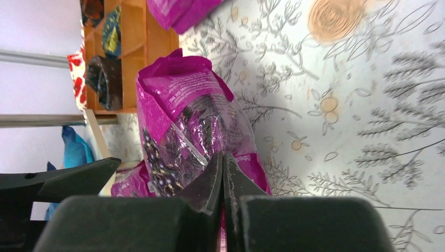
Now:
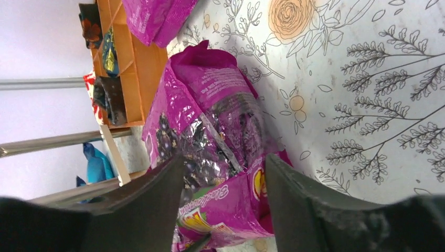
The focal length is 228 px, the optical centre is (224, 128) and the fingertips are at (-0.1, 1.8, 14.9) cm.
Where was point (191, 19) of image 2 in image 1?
[215, 10]
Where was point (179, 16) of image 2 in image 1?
[203, 6]
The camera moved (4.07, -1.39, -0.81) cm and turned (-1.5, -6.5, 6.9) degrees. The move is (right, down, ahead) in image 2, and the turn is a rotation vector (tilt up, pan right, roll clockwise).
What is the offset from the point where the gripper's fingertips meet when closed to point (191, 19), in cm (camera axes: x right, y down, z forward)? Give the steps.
In image 1: (215, 10)
Lens distortion: small
Without the rotation = (215, 10) rotated by (1.5, 6.5, -6.9) degrees = (226, 3)
Shift in x = 226 - 191 = 35 px
Pixels from centre = 226 - 224 = 2 px
Depth = (focal length * move right - pixels from centre * move ahead) / shift = (228 * 4.07 - 2 * (-0.81)) / 35 = (927.96 - (-1.62)) / 35 = 929.58 / 35 = 26.6 cm
Right of the camera = (x - centre x) * depth / focal length = (191 - 224) * 26.6 / 228 = -3.9 cm
Down from the camera = (y - centre y) * depth / focal length = (19 - 128) * 26.6 / 228 = -12.7 cm
From the fingertips = (right, down, depth) - fingertips = (-3.9, -12.7, 26.6) - (-0.1, 1.8, 14.9) = (-3.8, -14.5, 11.7) cm
If I closed now, would that point be between the fingertips? no
